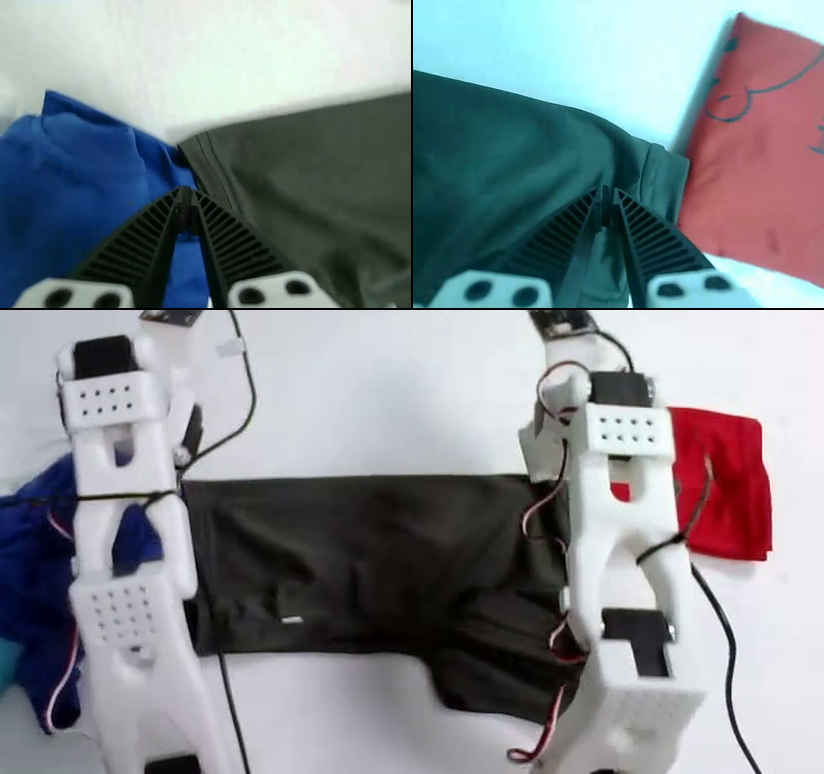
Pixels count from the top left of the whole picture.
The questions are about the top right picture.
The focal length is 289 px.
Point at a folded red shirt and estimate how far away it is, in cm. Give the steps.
Location: (773, 154)
Opposite edges: (751, 20), (751, 264)
Size in the image = 264 - 20 = 244 px
Actual size: about 15.1 cm
Depth = focal length * actual size / size in the image = 289 * 15.1 / 244 = 17.9 cm
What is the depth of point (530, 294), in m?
0.07
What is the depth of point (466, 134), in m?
0.18
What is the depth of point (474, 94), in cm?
17.6
